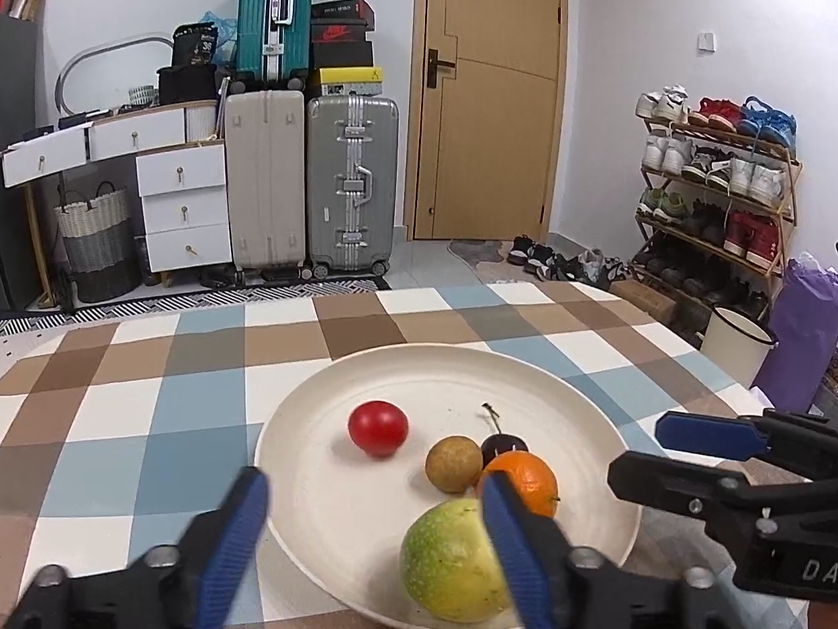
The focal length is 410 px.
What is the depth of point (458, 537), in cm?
12.5
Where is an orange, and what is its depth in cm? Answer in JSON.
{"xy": [529, 474], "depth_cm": 16.0}
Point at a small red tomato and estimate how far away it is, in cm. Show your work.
Pixel: (377, 426)
Edges: (355, 408), (400, 445)
Span in the image = √((400 − 355)² + (445 − 408)²) = 58 px
Physical span ≈ 3.0 cm
Depth = focal length × physical span ÷ span in the image = 410 × 3.0 ÷ 58 = 21.2 cm
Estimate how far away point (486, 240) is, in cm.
225.4
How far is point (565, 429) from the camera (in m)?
0.233
